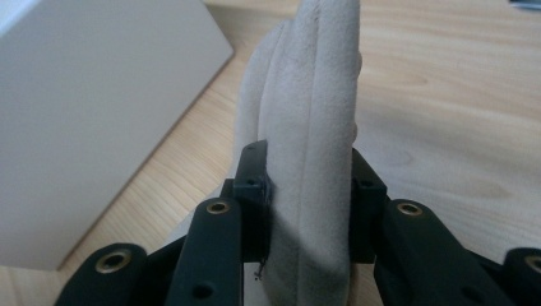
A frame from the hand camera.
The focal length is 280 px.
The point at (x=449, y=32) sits 216 mm from the camera.
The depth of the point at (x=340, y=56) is 67 mm.
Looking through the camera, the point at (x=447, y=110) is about 187 mm away.
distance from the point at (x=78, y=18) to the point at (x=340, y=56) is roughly 210 mm
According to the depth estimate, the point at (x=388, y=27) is 243 mm from the camera.
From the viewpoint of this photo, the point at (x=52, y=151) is 214 mm away.
